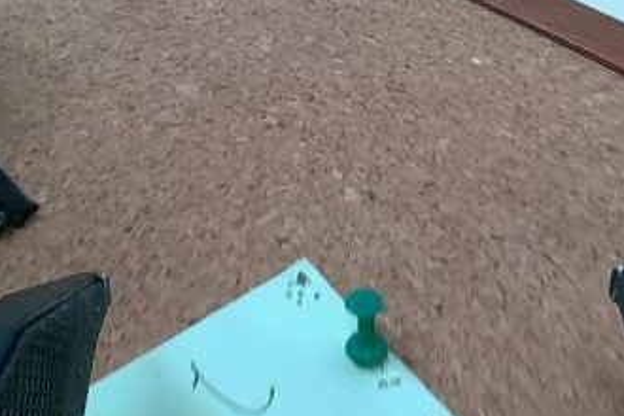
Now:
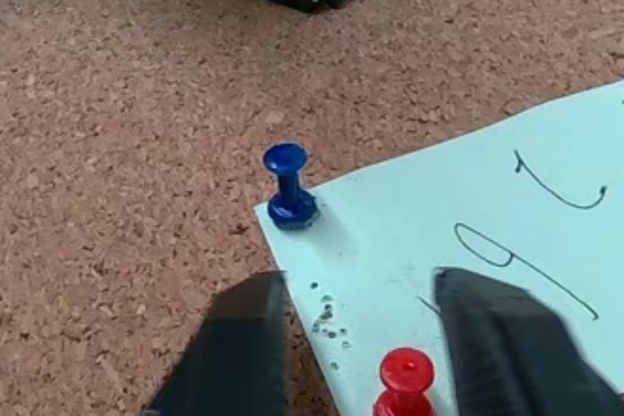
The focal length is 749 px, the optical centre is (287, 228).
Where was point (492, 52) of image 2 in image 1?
[169, 255]
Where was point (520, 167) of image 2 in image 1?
[197, 380]
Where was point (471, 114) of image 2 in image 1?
[150, 328]
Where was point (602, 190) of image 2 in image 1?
[271, 390]
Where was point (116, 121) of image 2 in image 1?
out of view
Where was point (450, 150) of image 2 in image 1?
[131, 371]
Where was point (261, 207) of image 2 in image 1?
out of view
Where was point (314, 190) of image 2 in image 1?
out of view
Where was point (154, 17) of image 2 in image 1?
out of view
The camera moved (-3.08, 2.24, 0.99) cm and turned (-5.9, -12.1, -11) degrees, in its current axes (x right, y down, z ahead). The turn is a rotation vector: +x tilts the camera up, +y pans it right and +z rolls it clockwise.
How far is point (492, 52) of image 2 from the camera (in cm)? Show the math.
In image 1: (169, 255)
Lens distortion: small
With the camera's turn undone = (169, 255) rotated by (5.9, 12.1, 11) degrees = (332, 170)
Parallax in x = 332 − 492 = -160 px
Pixels from centre = 332 − 287 = 45 px
Depth = (focal length × move right − pixels from centre × move ahead) ÷ parallax = (749 × (-3.08) − 45 × 0.99) ÷ (-160) = (-2306.92 − 44.55) ÷ (-160) = -2351.47 ÷ (-160) = 14.7 cm
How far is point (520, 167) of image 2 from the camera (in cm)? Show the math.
In image 1: (197, 380)
Lens distortion: small
With the camera's turn undone = (197, 380) rotated by (5.9, 12.1, 11) degrees = (336, 296)
Parallax in x = 336 − 520 = -184 px
Pixels from centre = 336 − 287 = 49 px
Depth = (focal length × move right − pixels from centre × move ahead) ÷ parallax = (749 × (-3.08) − 49 × 0.99) ÷ (-184) = (-2306.92 − 48.51) ÷ (-184) = -2355.43 ÷ (-184) = 12.8 cm
